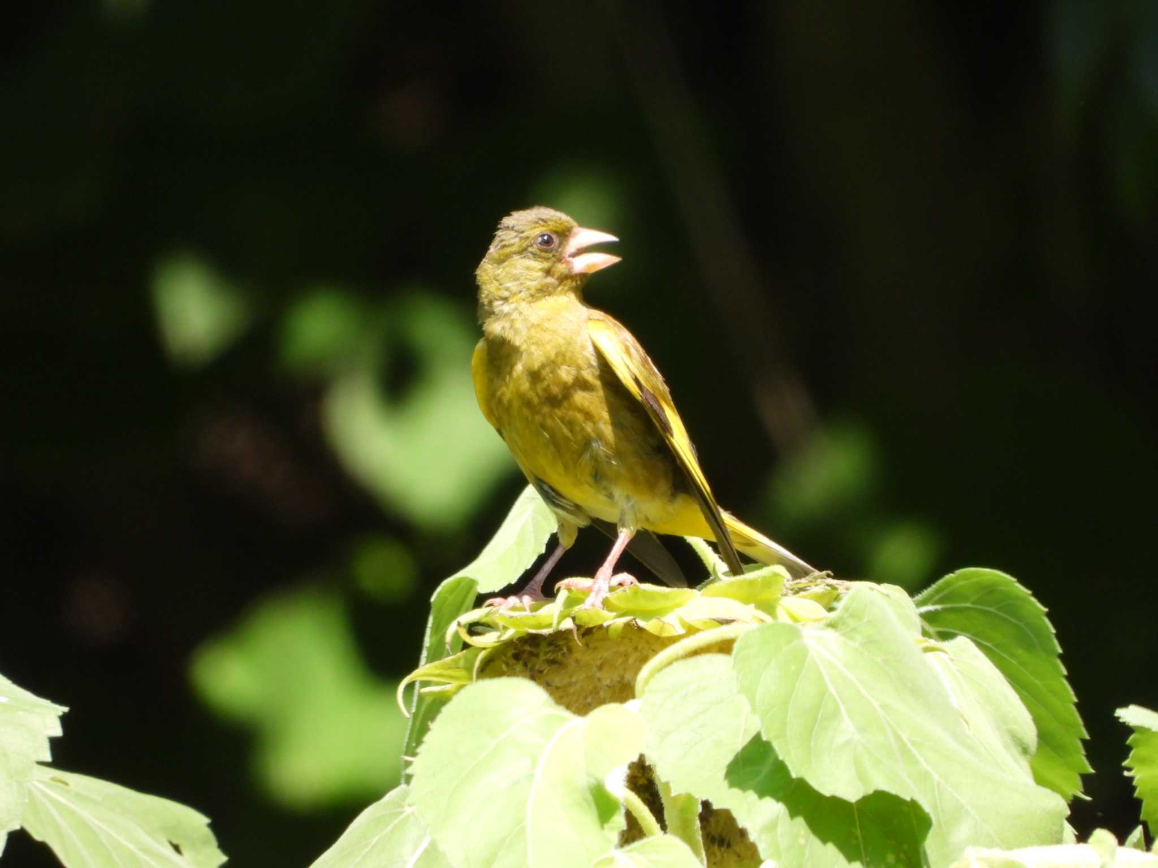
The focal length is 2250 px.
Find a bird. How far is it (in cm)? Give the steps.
Position in the image: (590, 407)
Edge pixels: (496, 230), (732, 574)
Size in pixels = sqrt((732 - 496)^2 + (574 - 230)^2) = 417 px
True size: about 11.2 cm
Distance = focal length * true size / size in pixels = 2250 * 11.2 / 417 = 60.4 cm
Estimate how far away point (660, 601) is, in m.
0.391
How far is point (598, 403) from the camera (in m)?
0.606
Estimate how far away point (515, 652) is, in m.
0.410
